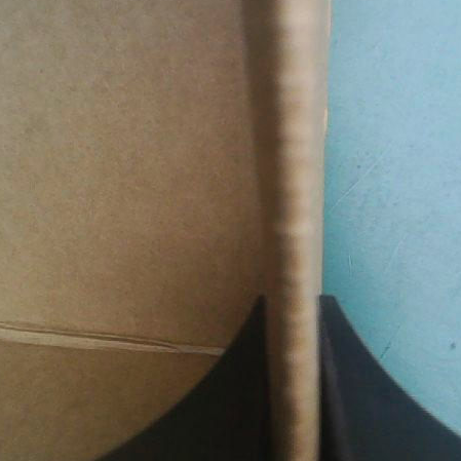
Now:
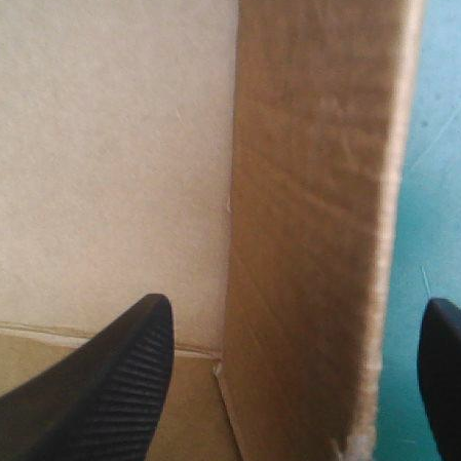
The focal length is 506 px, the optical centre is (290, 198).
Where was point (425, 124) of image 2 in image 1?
[359, 167]
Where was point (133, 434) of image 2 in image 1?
on the gripper
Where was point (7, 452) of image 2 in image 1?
on the gripper
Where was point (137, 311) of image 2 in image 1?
on the gripper
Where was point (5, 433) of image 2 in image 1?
on the gripper
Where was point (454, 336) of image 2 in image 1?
on the gripper
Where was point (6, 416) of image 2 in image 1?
on the gripper
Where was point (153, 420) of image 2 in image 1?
on the gripper
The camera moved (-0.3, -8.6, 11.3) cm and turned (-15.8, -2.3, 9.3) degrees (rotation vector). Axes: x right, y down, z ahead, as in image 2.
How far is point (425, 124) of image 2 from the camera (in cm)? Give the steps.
In image 1: (359, 167)
Lens distortion: small
Without the rotation = (359, 167) rotated by (15.8, 2.3, -9.3) degrees = (367, 7)
Disparity in y = 7 − 124 = -117 px
Pixels from centre = 7 − 198 = -191 px
Depth = (focal length × move down − pixels from centre × move ahead) / disparity = (506 × (-8.6) − (-191) × 11.3) / (-117) = (-4351.6 − (-2158.3)) / (-117) = -2193.3 / (-117) = 18.7 cm
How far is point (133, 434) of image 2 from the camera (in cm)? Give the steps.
In image 1: it moves with the camera, so can't triangulate
Depth by eye ≈ 9.8 cm
